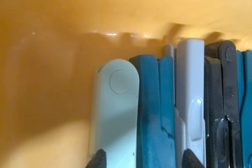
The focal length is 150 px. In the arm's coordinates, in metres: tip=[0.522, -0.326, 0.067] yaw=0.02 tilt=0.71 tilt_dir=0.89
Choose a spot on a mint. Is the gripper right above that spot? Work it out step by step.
Mint: pixel (116, 103)
Spot straight below the gripper: (133, 146)
Gap right in the picture: about -0.013 m
Gap up in the picture: about 0.031 m
Picture right, in the arm's axes = (cos(yaw), sin(yaw)) = (cos(0.02), sin(0.02)) = (1.000, 0.020)
Picture up, in the arm's axes = (-sin(yaw), cos(yaw)) = (-0.020, 1.000)
Move = gap right * picture right + gap up * picture up = -0.013 * (1.000, 0.020) + 0.031 * (-0.020, 1.000) = (-0.014, 0.031) m
Target = tip + move = (0.522, -0.326) + (-0.014, 0.031) = (0.508, -0.295) m
Distance to move = sqrt((-0.014)^2 + 0.031^2) = 0.034 m
Lined up (within 0.02 m)? 0.034 >= 0.02, so no
